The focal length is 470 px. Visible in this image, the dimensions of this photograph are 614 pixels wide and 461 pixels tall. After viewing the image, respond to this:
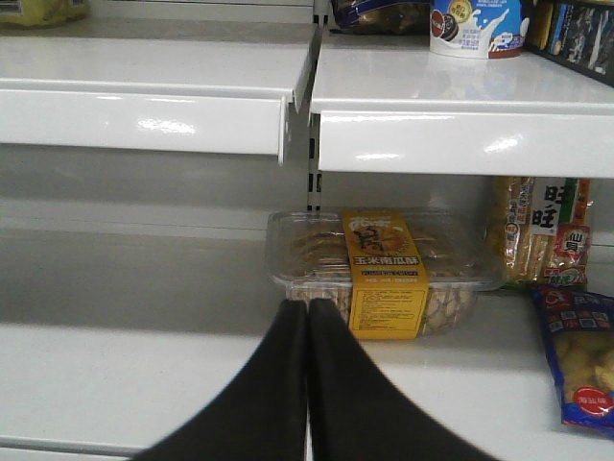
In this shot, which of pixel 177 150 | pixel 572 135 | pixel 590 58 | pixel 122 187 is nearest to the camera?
pixel 572 135

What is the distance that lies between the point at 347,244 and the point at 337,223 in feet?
0.182

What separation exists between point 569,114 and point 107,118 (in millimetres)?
227

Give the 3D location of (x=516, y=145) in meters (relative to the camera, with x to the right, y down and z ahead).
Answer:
(0.097, -0.033, 0.221)

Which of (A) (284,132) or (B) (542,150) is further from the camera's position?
(A) (284,132)

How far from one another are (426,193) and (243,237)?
266mm

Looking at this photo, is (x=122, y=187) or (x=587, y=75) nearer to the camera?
(x=587, y=75)

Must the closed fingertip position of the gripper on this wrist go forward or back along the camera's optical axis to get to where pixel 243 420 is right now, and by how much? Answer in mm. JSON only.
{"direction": "back", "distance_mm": 53}

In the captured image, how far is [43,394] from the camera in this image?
1.443ft

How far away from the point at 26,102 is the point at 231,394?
0.783ft

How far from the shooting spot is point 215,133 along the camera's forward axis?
0.249m

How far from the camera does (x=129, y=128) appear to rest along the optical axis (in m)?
0.251

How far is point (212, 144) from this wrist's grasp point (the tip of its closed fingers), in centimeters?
15.4

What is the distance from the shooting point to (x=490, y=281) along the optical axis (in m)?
0.458

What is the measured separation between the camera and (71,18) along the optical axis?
0.508 m

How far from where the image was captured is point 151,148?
252mm

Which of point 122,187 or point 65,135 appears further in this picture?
point 122,187

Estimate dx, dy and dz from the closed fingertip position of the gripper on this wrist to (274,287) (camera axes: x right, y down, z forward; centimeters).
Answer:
(-4.0, 5.9, 46.9)

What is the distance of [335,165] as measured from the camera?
0.225m

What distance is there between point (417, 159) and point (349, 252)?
27.1cm

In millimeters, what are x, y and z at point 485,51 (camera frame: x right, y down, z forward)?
(125, -115, 334)

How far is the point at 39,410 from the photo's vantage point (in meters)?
0.424

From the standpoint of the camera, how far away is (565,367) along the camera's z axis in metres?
0.440

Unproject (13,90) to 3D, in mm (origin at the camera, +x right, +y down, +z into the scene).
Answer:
(-154, -66, 250)

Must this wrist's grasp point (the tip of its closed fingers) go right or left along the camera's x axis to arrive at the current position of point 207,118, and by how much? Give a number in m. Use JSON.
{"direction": "left", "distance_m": 0.052}

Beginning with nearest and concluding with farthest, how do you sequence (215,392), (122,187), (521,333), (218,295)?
(215,392) → (521,333) → (218,295) → (122,187)

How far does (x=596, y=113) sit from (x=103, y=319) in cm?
50.6
